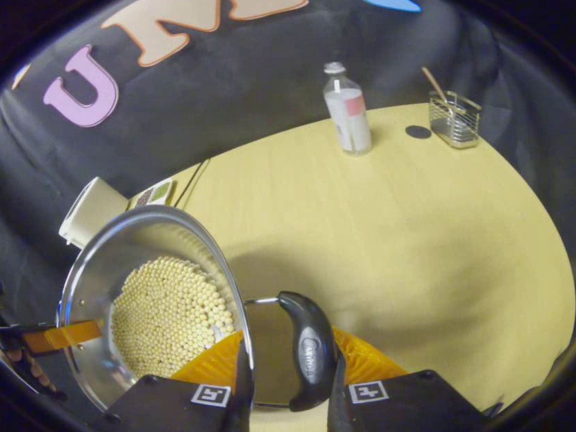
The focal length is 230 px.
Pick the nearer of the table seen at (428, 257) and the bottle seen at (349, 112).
The table.
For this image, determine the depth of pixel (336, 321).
Approximately 0.218 m.
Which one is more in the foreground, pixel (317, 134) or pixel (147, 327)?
Pixel (147, 327).
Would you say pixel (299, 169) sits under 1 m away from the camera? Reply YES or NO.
YES.
